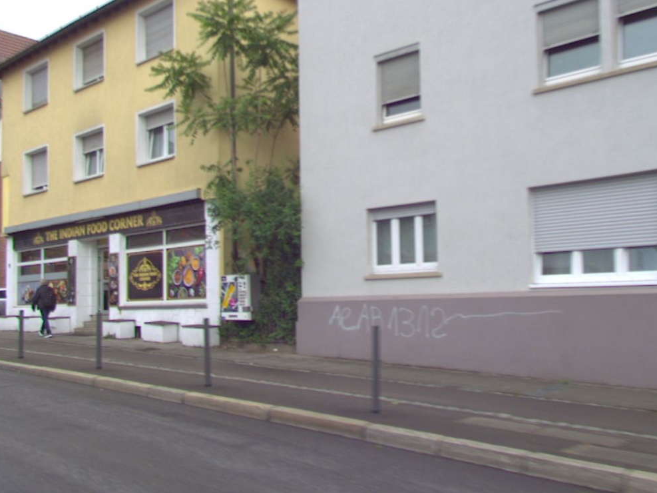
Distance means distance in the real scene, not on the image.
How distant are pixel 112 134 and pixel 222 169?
16.8ft

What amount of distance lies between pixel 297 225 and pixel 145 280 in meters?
6.78

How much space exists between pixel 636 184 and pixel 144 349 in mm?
11691

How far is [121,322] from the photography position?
1902 centimetres

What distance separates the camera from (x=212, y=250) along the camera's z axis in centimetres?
1659

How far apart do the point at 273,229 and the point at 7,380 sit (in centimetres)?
564

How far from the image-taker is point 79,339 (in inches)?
780

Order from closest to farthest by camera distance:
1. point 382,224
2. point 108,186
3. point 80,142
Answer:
point 382,224, point 108,186, point 80,142

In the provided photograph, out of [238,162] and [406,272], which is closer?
[406,272]

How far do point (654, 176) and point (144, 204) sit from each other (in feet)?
42.5

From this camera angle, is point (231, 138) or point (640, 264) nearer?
point (640, 264)

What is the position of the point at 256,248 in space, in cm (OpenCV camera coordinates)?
(-168, 4, 1580)

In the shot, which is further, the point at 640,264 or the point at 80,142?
the point at 80,142

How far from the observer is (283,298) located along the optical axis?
14748 millimetres

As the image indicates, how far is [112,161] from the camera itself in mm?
19622

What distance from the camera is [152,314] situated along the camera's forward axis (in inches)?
714

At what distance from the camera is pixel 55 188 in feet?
71.9

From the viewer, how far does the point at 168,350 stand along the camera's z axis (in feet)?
53.0

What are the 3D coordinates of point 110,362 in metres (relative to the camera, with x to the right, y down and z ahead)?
(-4.17, 2.16, 13.00)

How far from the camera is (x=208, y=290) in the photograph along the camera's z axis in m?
16.6

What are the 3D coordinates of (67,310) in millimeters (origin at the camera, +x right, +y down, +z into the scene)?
(-8114, 1962, 21224)

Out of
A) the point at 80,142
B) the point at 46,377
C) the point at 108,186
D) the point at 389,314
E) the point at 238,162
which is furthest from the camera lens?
the point at 80,142

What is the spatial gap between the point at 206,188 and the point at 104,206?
5104 millimetres
